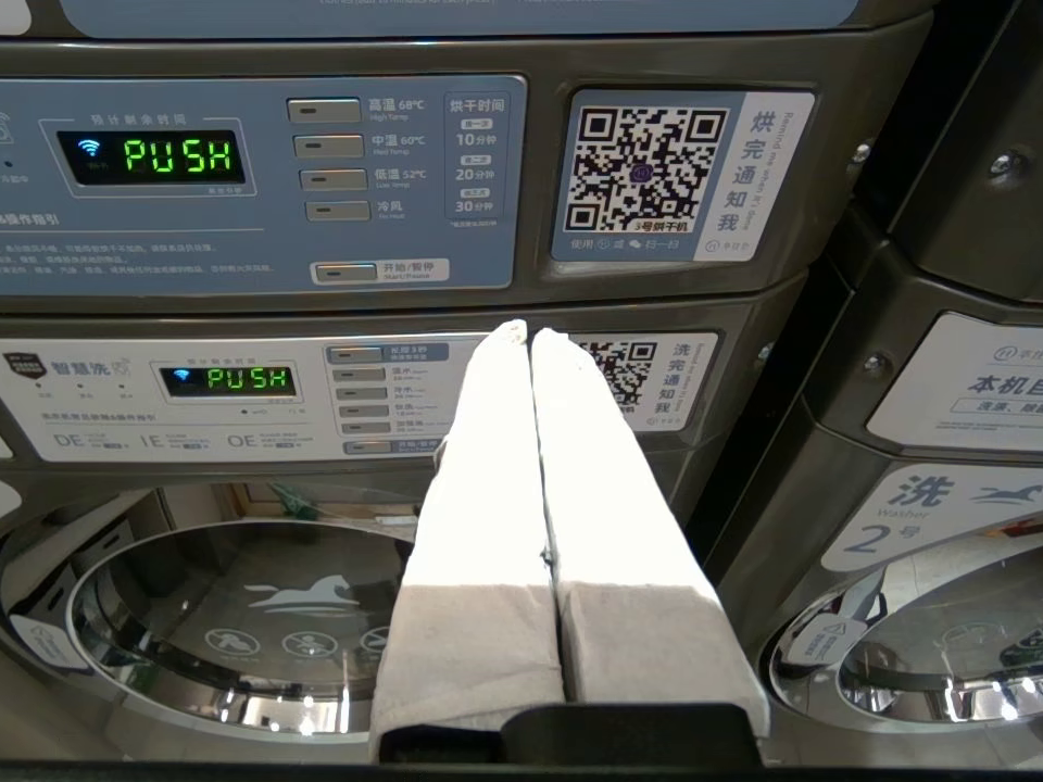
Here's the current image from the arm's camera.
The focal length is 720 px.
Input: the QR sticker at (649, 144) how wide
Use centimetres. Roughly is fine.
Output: 6 cm wide.
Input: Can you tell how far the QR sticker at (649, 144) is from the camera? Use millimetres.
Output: 300 mm or so.
